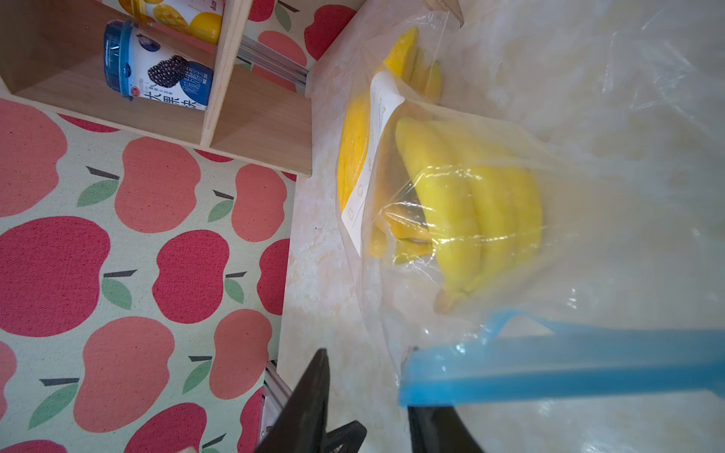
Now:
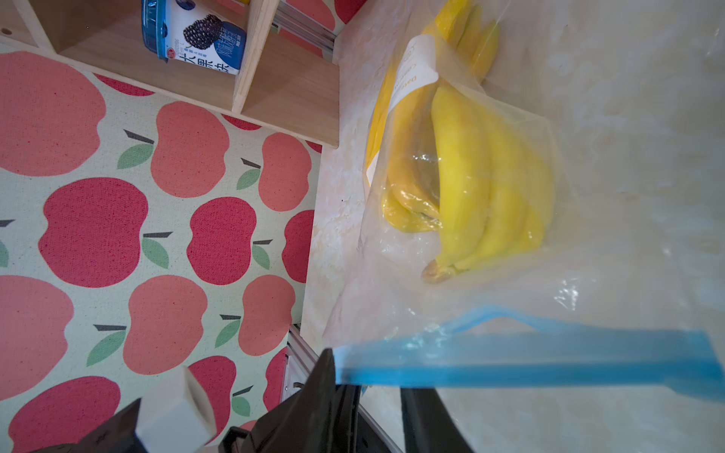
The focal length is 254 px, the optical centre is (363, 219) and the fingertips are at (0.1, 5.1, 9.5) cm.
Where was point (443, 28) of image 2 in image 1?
[396, 65]
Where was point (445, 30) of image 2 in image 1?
[397, 66]
